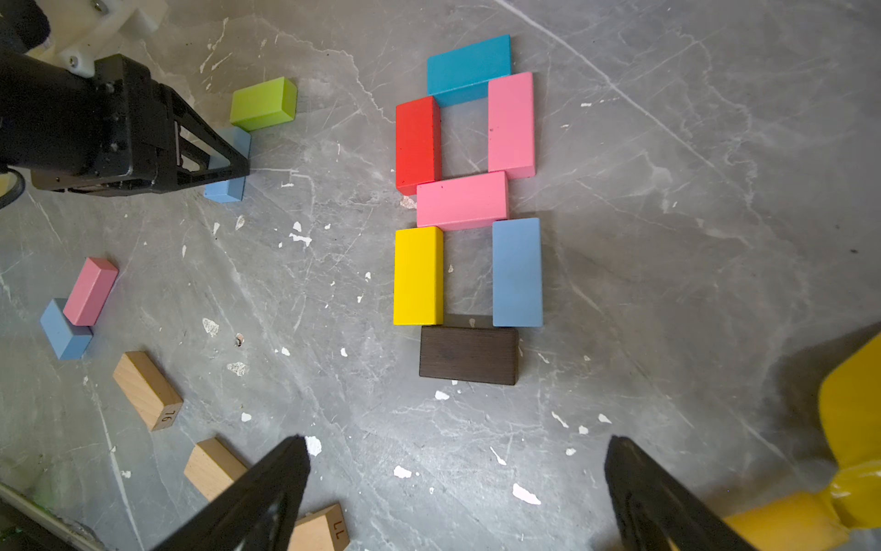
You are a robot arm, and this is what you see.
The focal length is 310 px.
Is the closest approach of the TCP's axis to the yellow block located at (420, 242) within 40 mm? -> yes
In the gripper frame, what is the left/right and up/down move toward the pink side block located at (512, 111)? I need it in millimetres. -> 38 mm right, then 87 mm up
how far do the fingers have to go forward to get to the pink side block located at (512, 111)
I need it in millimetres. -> 158 mm
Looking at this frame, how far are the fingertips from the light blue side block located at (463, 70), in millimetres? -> 217 mm
